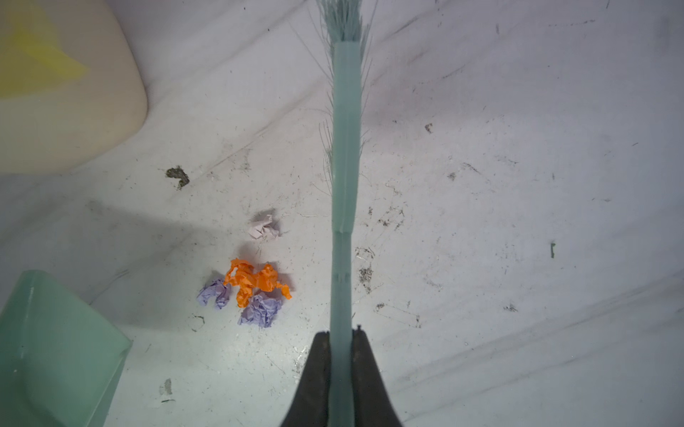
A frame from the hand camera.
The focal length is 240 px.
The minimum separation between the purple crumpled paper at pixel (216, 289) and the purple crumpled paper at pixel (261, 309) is 2.3 cm.
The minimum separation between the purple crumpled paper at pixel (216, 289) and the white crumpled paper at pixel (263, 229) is 6.5 cm.
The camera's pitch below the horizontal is 85 degrees.
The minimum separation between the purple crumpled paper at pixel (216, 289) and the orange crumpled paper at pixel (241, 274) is 1.0 cm.
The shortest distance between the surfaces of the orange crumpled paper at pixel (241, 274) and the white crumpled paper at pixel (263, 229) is 2.6 cm.
